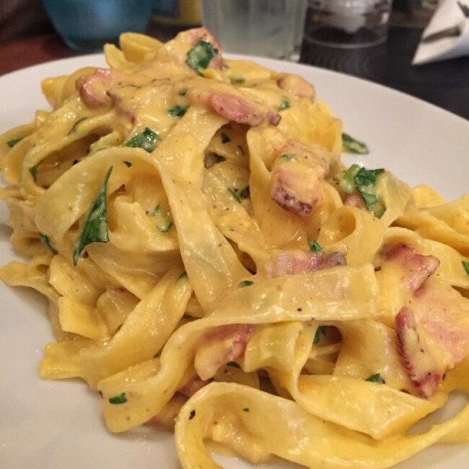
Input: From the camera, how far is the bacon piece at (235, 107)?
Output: Around 0.320 m.
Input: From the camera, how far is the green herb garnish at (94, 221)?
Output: Around 0.301 m.
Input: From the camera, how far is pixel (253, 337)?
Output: Around 0.285 m.
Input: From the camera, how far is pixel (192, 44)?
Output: Around 0.354 m.
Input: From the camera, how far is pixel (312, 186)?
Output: Around 0.309 m.
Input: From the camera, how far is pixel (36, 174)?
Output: Around 0.342 m.
